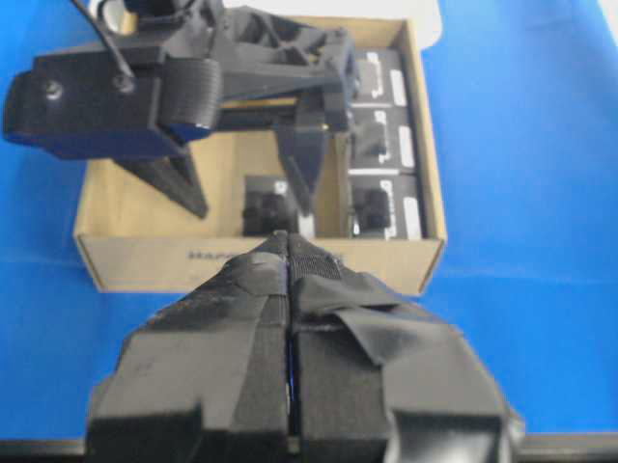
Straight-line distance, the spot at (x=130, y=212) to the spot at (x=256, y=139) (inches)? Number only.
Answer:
4.4
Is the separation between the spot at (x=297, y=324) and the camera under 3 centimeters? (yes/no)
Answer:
No
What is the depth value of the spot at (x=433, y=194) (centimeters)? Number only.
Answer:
37.9
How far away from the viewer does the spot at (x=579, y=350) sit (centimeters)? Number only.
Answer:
39.7
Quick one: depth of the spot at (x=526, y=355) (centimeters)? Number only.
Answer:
39.3
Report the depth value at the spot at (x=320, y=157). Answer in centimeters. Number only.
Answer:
33.1
